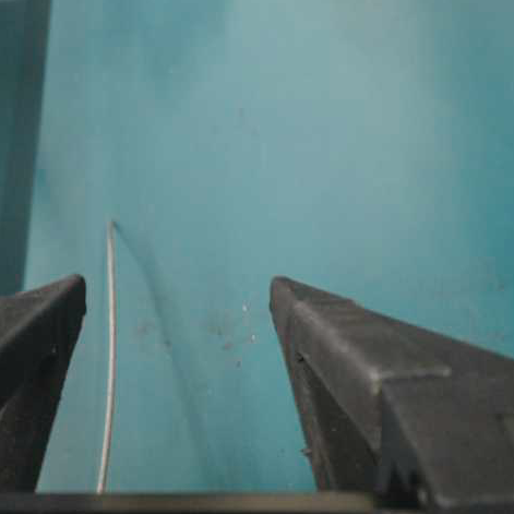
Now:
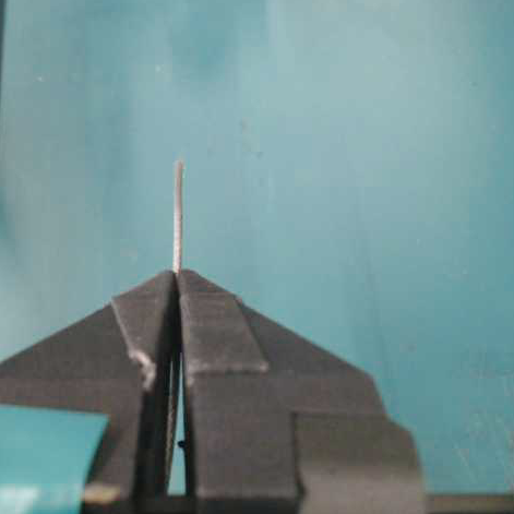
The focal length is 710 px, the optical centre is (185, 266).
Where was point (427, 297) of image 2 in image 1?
[387, 241]
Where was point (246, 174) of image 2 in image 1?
[241, 149]
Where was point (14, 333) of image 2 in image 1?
[51, 267]
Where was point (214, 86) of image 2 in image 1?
[217, 84]
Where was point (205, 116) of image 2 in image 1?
[209, 105]
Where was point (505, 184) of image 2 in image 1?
[453, 157]
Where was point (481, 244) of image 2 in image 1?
[432, 202]
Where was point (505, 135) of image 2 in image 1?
[453, 120]
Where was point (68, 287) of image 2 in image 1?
[95, 233]
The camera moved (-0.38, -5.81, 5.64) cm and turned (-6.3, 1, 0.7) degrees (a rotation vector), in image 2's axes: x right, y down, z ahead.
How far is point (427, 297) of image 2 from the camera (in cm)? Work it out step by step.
In image 1: (387, 241)
Lens distortion: small
Corrected for the turn = (387, 241) rotated by (6.3, -1, -0.7) degrees = (375, 160)
Shift in y = 160 - 297 = -137 px
Pixels from centre = 160 - 266 = -106 px
Depth = (focal length * move down - pixels from centre * move ahead) / shift = (710 * (-5.81) - (-106) * 5.64) / (-137) = (-4125.1 - (-597.84)) / (-137) = -3527.26 / (-137) = 25.7 cm
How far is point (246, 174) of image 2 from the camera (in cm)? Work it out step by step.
In image 1: (241, 149)
Lens distortion: small
Corrected for the turn = (241, 149) rotated by (6.3, -1, -0.7) degrees = (228, 67)
Shift in y = 67 - 174 = -107 px
Pixels from centre = 67 - 266 = -199 px
Depth = (focal length * move down - pixels from centre * move ahead) / shift = (710 * (-5.81) - (-199) * 5.64) / (-107) = (-4125.1 - (-1122.36)) / (-107) = -3002.74 / (-107) = 28.1 cm
